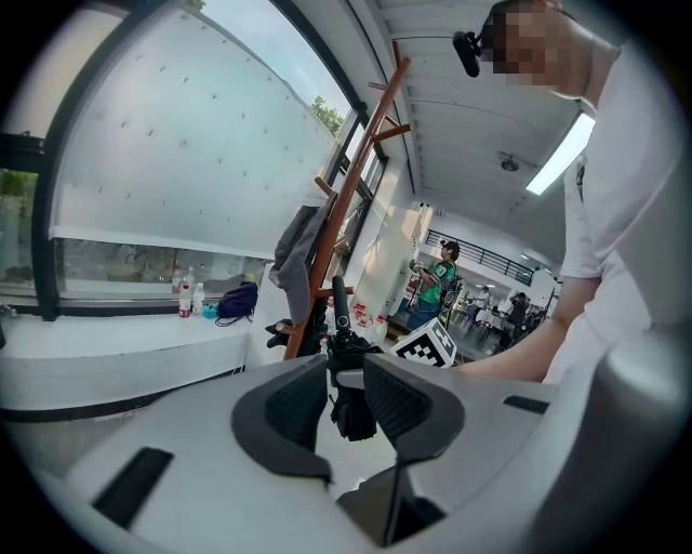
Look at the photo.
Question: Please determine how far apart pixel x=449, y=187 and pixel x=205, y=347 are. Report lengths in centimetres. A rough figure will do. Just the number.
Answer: 383

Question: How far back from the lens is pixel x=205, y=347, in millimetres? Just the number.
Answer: 670

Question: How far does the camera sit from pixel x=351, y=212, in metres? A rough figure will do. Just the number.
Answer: 2.15

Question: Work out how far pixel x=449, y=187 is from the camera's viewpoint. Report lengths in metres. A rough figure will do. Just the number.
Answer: 2.54

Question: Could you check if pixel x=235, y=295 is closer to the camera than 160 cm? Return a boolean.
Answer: true

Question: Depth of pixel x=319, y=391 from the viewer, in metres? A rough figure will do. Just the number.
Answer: 0.10

